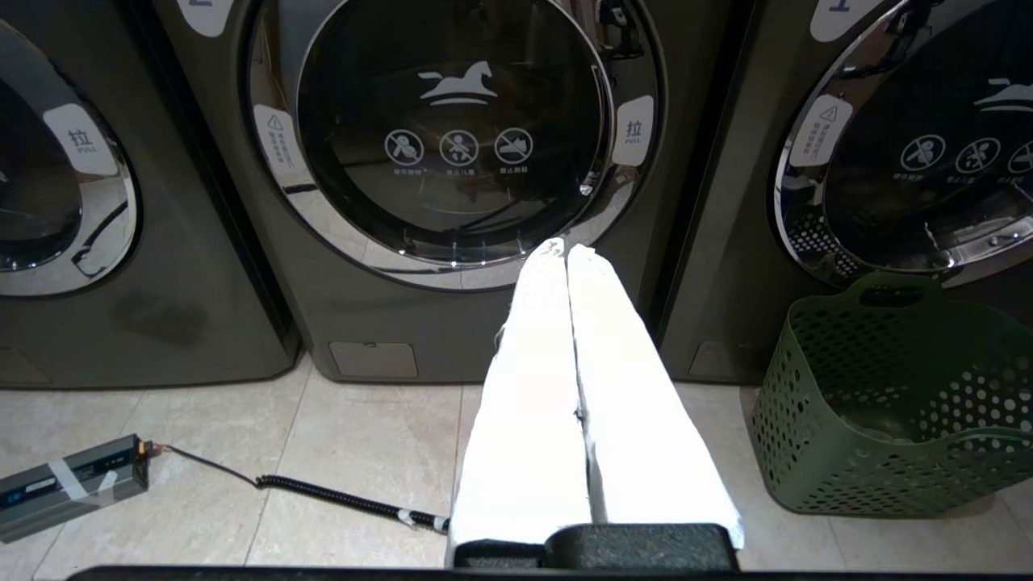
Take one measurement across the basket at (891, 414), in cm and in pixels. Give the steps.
True size ≈ 41.2 cm
Endpoints: (891, 273), (891, 517)
Apparent size = 517 − 273 = 244 px
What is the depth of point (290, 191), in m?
0.741
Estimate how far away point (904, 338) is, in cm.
91.8
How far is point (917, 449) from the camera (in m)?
0.699
